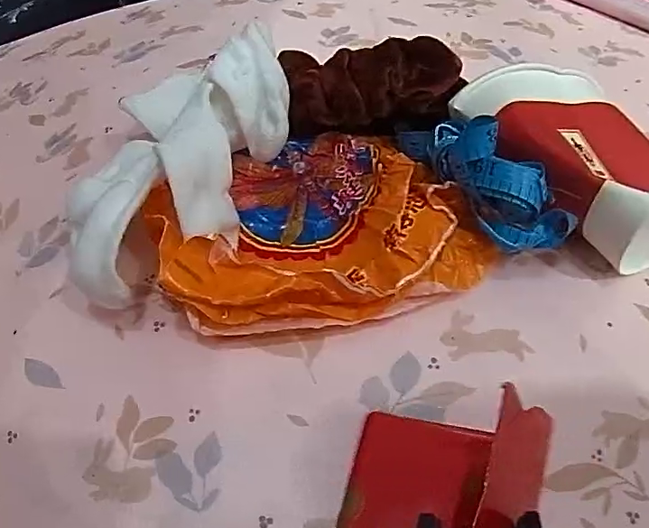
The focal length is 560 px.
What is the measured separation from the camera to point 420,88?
20.1 cm

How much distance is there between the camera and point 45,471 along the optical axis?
153 millimetres

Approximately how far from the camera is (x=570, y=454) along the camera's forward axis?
0.146 meters

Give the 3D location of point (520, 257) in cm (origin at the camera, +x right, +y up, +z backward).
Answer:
(7.2, 0.3, -19.7)

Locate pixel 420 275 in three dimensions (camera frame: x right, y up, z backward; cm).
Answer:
(3.0, -0.4, -17.3)

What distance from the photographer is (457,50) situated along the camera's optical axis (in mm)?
301

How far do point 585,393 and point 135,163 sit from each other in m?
0.165

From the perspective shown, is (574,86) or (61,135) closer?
(574,86)

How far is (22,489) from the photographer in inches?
5.91

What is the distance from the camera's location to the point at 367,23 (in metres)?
0.322

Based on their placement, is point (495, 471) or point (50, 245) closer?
point (495, 471)

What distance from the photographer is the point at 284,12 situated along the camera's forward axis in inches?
13.01

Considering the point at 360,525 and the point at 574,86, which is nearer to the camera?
the point at 360,525

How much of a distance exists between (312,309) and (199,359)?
40 millimetres

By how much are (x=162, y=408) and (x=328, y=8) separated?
0.891ft

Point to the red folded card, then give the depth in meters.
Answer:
(449, 503), 0.113 meters

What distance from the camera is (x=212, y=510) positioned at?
0.144m

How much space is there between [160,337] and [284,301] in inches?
1.79
